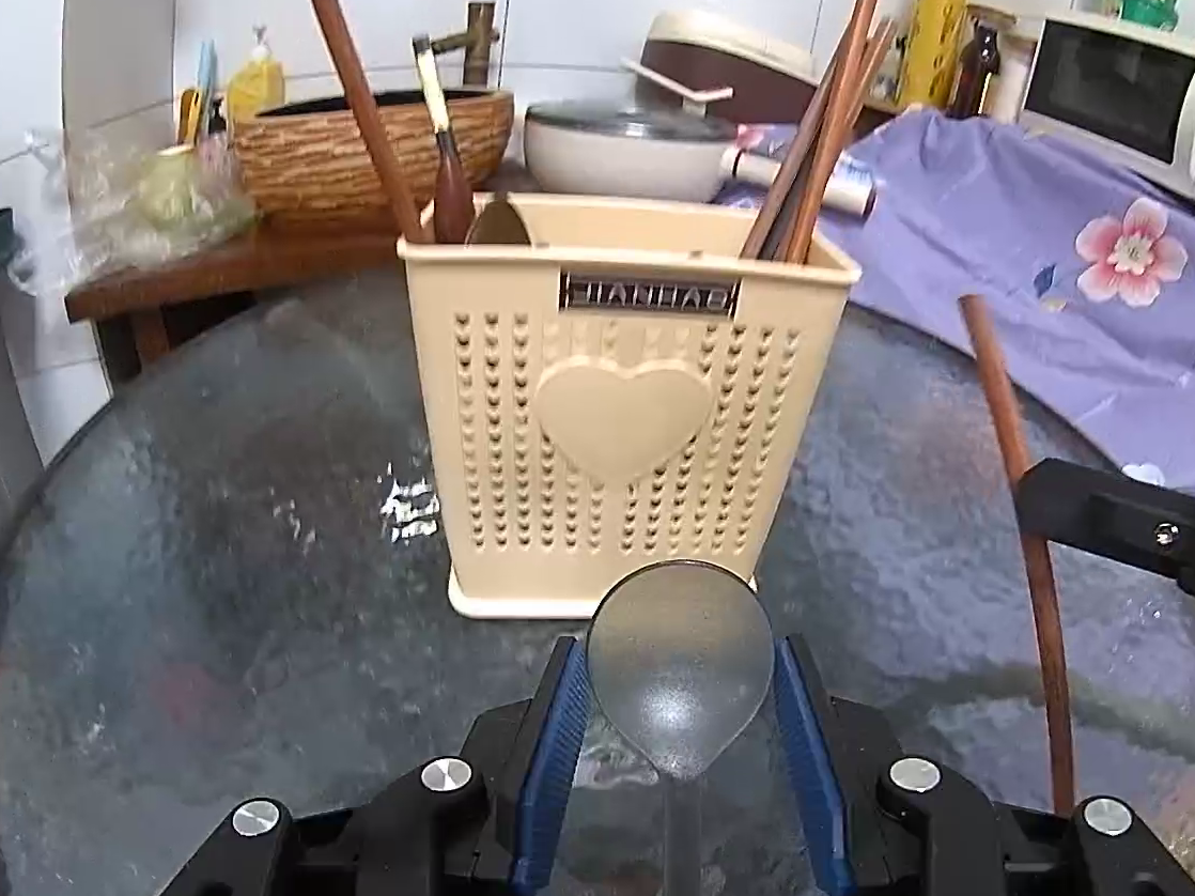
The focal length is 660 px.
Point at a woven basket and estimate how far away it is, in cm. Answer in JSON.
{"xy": [307, 159], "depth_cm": 57.6}
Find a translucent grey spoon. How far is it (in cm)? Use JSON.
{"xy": [682, 674], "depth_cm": 12.0}
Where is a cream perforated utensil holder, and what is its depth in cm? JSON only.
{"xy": [629, 406], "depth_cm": 21.0}
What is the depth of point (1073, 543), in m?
0.129
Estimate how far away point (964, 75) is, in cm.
90.1
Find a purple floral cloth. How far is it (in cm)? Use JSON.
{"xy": [1168, 342], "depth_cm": 61.4}
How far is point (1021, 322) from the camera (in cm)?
70.5
